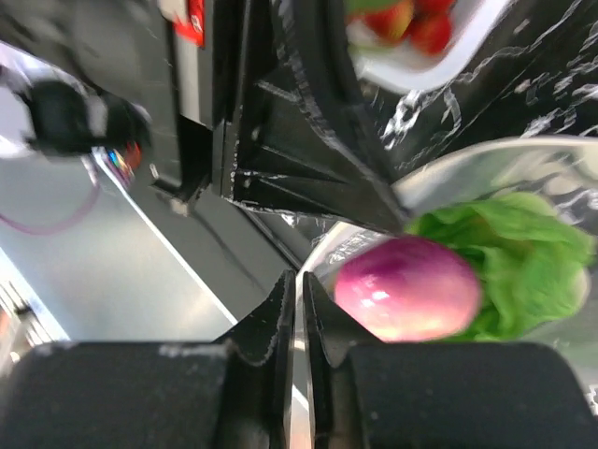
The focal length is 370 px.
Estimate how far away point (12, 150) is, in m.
0.360
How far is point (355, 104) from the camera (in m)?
0.126
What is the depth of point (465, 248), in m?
0.204
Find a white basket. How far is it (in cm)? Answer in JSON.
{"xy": [399, 69], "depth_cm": 25.6}
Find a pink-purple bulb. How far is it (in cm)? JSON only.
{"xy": [409, 290], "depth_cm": 18.0}
